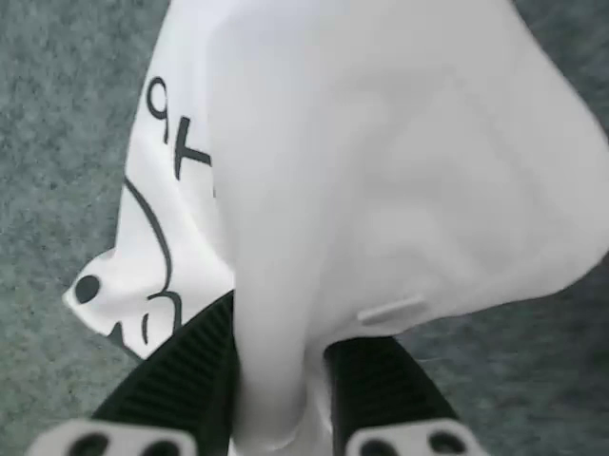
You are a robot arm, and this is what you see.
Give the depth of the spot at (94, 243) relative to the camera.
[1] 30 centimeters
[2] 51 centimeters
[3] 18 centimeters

3

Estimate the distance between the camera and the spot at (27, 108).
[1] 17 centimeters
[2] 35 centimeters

1

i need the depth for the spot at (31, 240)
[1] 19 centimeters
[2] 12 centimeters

1

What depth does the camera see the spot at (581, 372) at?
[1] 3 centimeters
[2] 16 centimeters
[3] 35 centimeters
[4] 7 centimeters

2

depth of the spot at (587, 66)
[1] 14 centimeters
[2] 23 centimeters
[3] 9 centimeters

1

